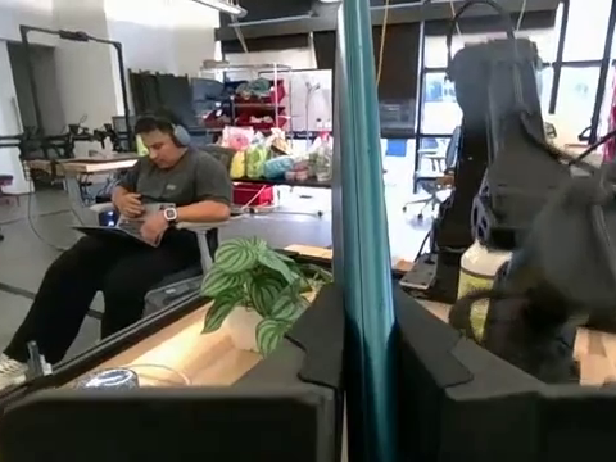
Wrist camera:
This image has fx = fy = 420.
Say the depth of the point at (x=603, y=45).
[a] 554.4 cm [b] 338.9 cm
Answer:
b
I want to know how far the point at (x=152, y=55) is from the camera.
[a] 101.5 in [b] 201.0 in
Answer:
b
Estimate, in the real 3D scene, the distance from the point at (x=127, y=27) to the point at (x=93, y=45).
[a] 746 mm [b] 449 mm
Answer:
b
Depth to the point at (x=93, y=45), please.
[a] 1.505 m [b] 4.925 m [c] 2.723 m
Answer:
b
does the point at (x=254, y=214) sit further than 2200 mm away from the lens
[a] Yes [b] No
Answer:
a
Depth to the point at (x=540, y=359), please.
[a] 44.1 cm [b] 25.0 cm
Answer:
b
